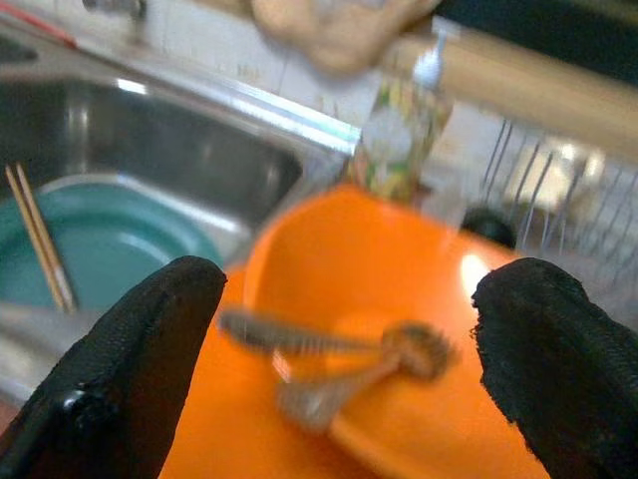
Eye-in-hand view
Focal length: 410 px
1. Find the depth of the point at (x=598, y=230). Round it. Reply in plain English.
It's 52 centimetres away.
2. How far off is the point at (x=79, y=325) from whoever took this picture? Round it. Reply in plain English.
Estimated at 20 centimetres.
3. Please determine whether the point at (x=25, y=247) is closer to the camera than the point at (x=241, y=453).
no
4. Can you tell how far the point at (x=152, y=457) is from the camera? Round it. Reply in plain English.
About 7 centimetres from the camera.
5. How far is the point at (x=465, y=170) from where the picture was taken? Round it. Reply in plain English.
Looks like 54 centimetres.
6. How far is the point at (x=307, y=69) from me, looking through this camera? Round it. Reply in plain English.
It's roughly 55 centimetres from the lens.
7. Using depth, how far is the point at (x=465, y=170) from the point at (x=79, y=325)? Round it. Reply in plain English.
approx 49 centimetres
